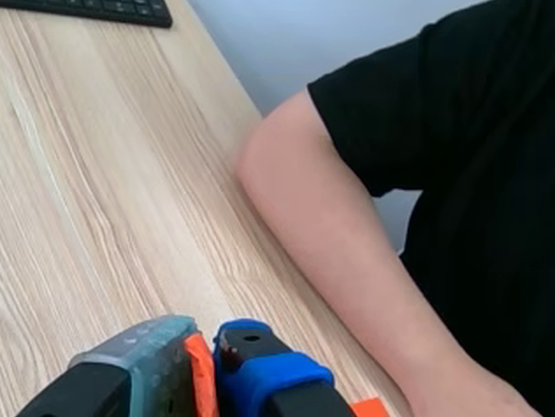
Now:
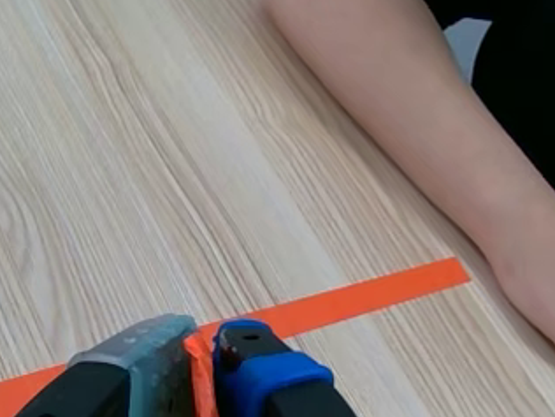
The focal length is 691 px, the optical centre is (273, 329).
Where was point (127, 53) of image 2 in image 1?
[125, 217]
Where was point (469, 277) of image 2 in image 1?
[389, 415]
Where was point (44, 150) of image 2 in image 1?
[55, 301]
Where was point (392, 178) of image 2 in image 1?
[334, 327]
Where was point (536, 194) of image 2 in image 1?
[445, 351]
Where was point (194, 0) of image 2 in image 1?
[182, 169]
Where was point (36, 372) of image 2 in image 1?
out of view
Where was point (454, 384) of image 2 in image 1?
out of view
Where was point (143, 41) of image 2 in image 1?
[138, 206]
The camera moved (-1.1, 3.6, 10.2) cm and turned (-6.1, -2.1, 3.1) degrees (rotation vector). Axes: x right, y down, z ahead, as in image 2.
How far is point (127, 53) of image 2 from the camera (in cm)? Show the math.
Match in image 1: (125, 217)
Lens distortion: small
With the camera's turn undone = (125, 217) rotated by (6.1, 2.1, -3.1) degrees = (140, 149)
Parallax in y = 149 - 53 = 96 px
Pixels from centre = 149 - 329 = -180 px
Depth = (focal length · move down - pixels from centre · move ahead) / parallax = (691 · 3.6 - (-180) · 10.2) / 96 = (2487.6 - (-1836)) / 96 = 4323.6 / 96 = 45.0 cm
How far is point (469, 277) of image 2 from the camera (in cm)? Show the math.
Match in image 1: (389, 415)
Lens distortion: small
With the camera's turn undone = (389, 415) rotated by (6.1, 2.1, -3.1) degrees = (417, 334)
Parallax in y = 334 - 277 = 57 px
Pixels from centre = 334 - 329 = 5 px
Depth = (focal length · move down - pixels from centre · move ahead) / parallax = (691 · 3.6 - 5 · 10.2) / 57 = (2487.6 - 51) / 57 = 2436.6 / 57 = 42.7 cm
